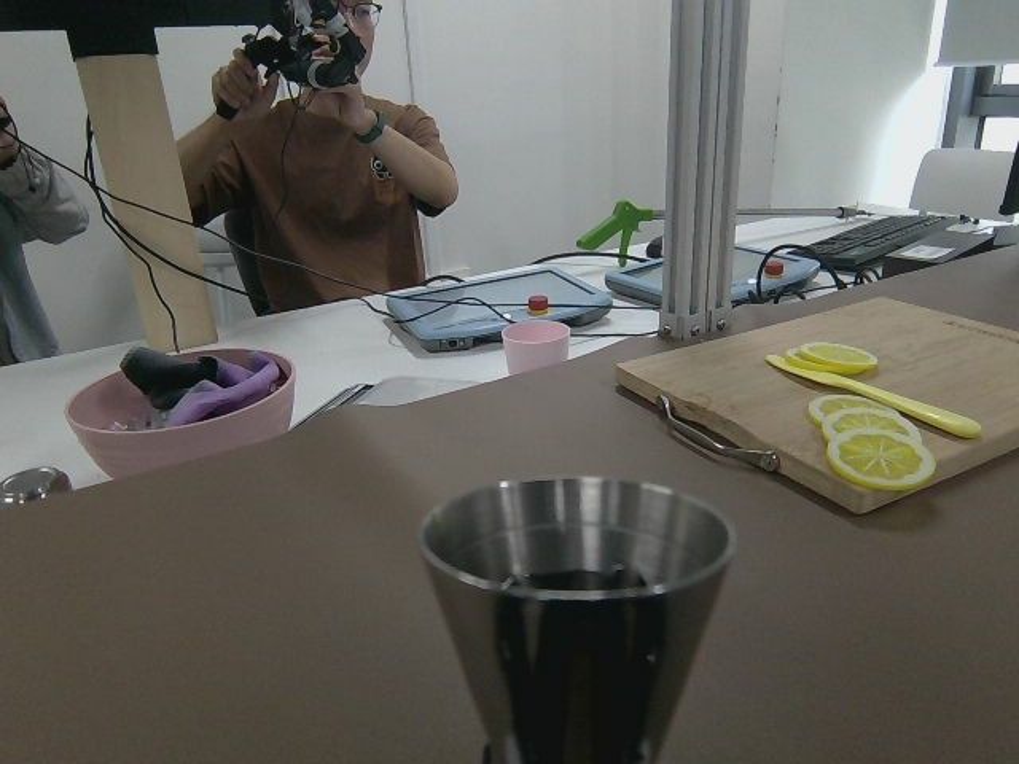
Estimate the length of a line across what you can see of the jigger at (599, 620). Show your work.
True span ≈ 6.0 cm
Edge pixels: (446, 620), (706, 620)
Apparent span = 706 − 446 = 260 px
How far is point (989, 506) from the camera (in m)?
0.424
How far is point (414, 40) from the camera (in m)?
2.401
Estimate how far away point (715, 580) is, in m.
0.168
